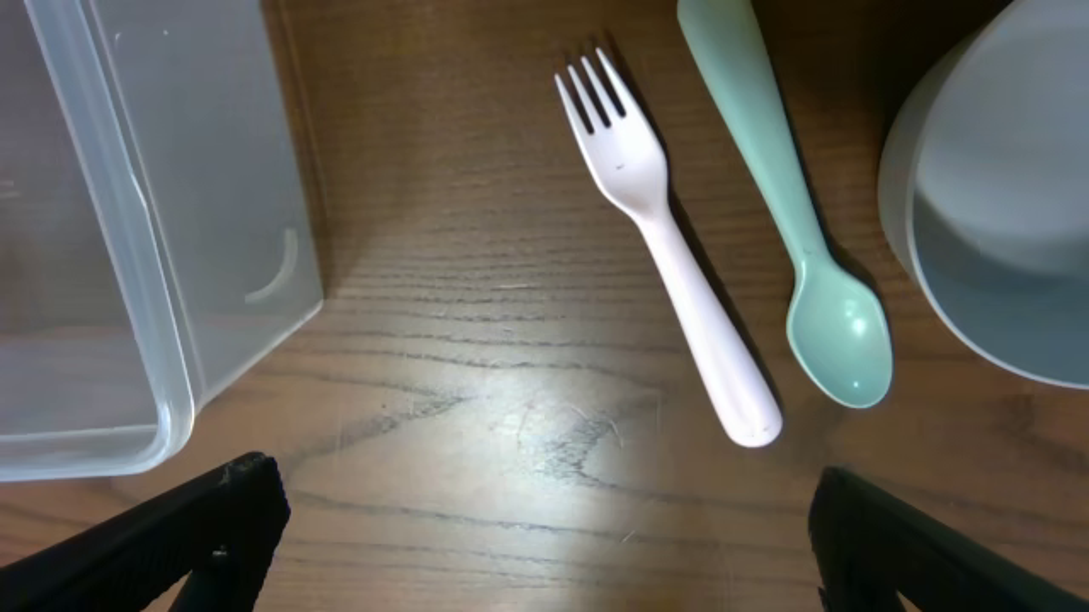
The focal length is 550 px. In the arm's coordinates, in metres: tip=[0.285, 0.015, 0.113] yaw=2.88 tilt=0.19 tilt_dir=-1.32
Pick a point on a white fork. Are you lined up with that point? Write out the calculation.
White fork: at (621, 150)
Where the gripper would land: (571, 307)
Offset right in the picture ~ 0.017 m
Offset up in the picture ~ 0.059 m
Picture right, in the arm's axes = (cos(yaw), sin(yaw)) = (cos(2.88), sin(2.88)) = (-0.966, 0.259)
Picture up, in the arm's axes = (-sin(yaw), cos(yaw)) = (-0.259, -0.966)
Move = offset right * picture right + offset up * picture up = 0.017 * (-0.966, 0.259) + 0.059 * (-0.259, -0.966) = (-0.032, -0.053) m
Target = tip + move = (0.285, 0.015) + (-0.032, -0.053) = (0.253, -0.038) m
Distance to move = sqrt((-0.032)**2 + (-0.053)**2) = 0.062 m
Lined up (within 0.02 m)? 0.062 >= 0.02, so no
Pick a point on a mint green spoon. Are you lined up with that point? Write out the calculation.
Mint green spoon: at (838, 328)
Where the gripper would land: (571, 307)
Offset right in the picture ~ 0.097 m
Offset up in the picture ~ -0.002 m
Picture right, in the arm's axes = (cos(yaw), sin(yaw)) = (cos(2.88), sin(2.88)) = (-0.966, 0.259)
Picture up, in the arm's axes = (-sin(yaw), cos(yaw)) = (-0.259, -0.966)
Move = offset right * picture right + offset up * picture up = 0.097 * (-0.966, 0.259) + (-0.002) * (-0.259, -0.966) = (-0.093, 0.027) m
Target = tip + move = (0.285, 0.015) + (-0.093, 0.027) = (0.192, 0.042) m
Distance to move = sqrt((-0.093)**2 + 0.027**2) = 0.097 m
Lined up (within 0.02 m)? 0.097 >= 0.02, so no
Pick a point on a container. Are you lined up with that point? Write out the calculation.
Container: at (160, 283)
Where the gripper would land: (571, 307)
Offset right in the picture ~ -0.095 m
Offset up in the picture ~ 0.029 m
Picture right, in the arm's axes = (cos(yaw), sin(yaw)) = (cos(2.88), sin(2.88)) = (-0.966, 0.259)
Picture up, in the arm's axes = (-sin(yaw), cos(yaw)) = (-0.259, -0.966)
Move = offset right * picture right + offset up * picture up = -0.095 * (-0.966, 0.259) + 0.029 * (-0.259, -0.966) = (0.084, -0.053) m
Target = tip + move = (0.285, 0.015) + (0.084, -0.053) = (0.369, -0.038) m
Distance to move = sqrt(0.084**2 + (-0.053)**2) = 0.099 m
Lined up (within 0.02 m)? 0.099 >= 0.02, so no
